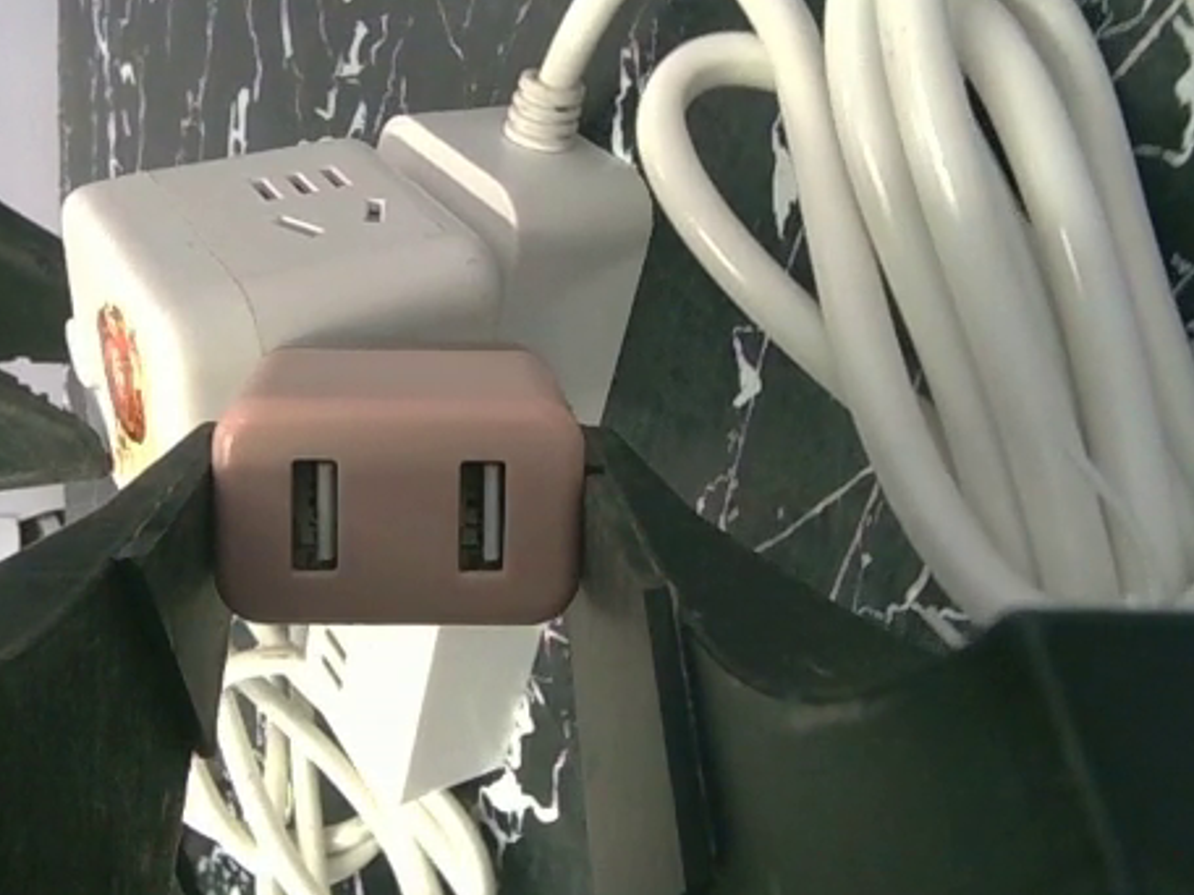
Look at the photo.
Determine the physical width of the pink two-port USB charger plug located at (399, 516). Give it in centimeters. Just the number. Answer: 3.9
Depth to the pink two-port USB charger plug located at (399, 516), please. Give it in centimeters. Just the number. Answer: 12.1
